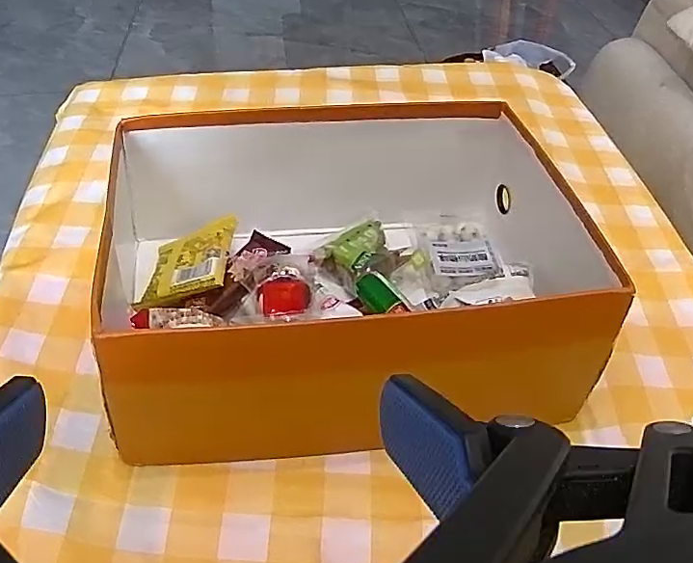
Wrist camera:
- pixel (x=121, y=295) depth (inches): 16.6
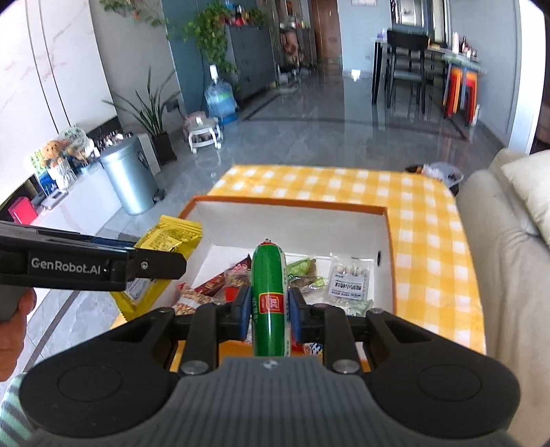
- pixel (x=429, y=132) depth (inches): 67.3
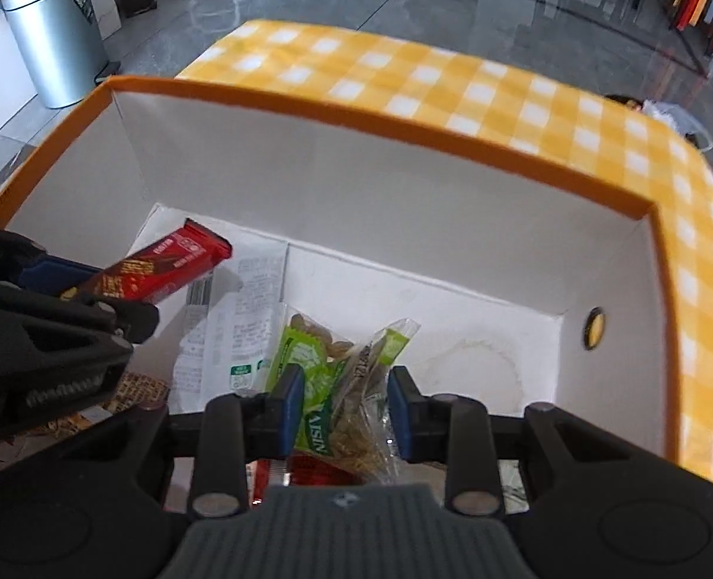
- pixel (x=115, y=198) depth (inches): 9.2
